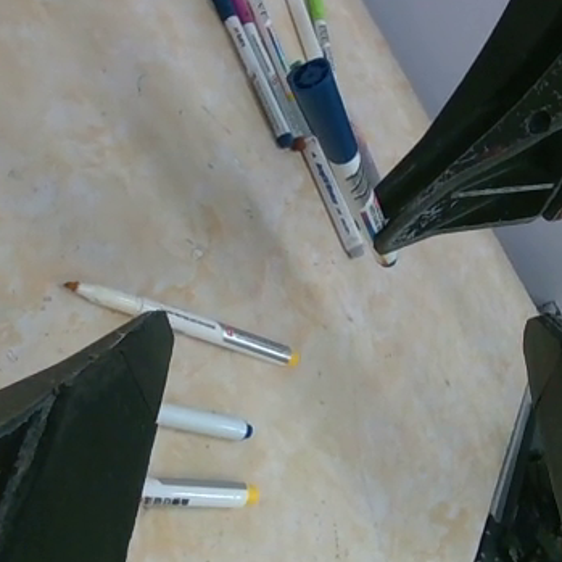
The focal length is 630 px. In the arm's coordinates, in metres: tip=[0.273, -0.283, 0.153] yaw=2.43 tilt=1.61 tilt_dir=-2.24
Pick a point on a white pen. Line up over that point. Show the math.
White pen: pixel (173, 416)
Spot straight below the gripper: (53, 486)
Error right in the picture ≈ 0.038 m
Error up in the picture ≈ 0.040 m
Picture right, in the arm's axes = (cos(yaw), sin(yaw)) = (cos(2.43), sin(2.43)) = (-0.757, 0.653)
Picture up, in the arm's axes = (-sin(yaw), cos(yaw)) = (-0.653, -0.757)
Move = error right · picture right + error up · picture up = 0.038 · (-0.757, 0.653) + 0.040 · (-0.653, -0.757) = (-0.055, -0.005) m
Target = tip + move = (0.273, -0.283) + (-0.055, -0.005) = (0.218, -0.288) m
Length of the move = √((-0.055)² + (-0.005)²) = 0.055 m
Lined up to begin with (within 0.02 m)? 0.055 ≥ 0.02, so no
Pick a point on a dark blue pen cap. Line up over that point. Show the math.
Dark blue pen cap: pixel (313, 84)
Spot straight below the gripper: (53, 486)
Error right in the picture ≈ -0.029 m, ignoring height (the point only appears right of the landing spot because of the viewpoint)
Error up in the picture ≈ 0.057 m
Picture right, in the arm's axes = (cos(yaw), sin(yaw)) = (cos(2.43), sin(2.43)) = (-0.757, 0.653)
Picture up, in the arm's axes = (-sin(yaw), cos(yaw)) = (-0.653, -0.757)
Move = error right · picture right + error up · picture up = -0.029 · (-0.757, 0.653) + 0.057 · (-0.653, -0.757) = (-0.015, -0.062) m
Target = tip + move = (0.273, -0.283) + (-0.015, -0.062) = (0.258, -0.345) m
Length of the move = √((-0.015)² + (-0.062)²) = 0.064 m
Lined up to begin with (within 0.02 m)? 0.064 ≥ 0.02, so no
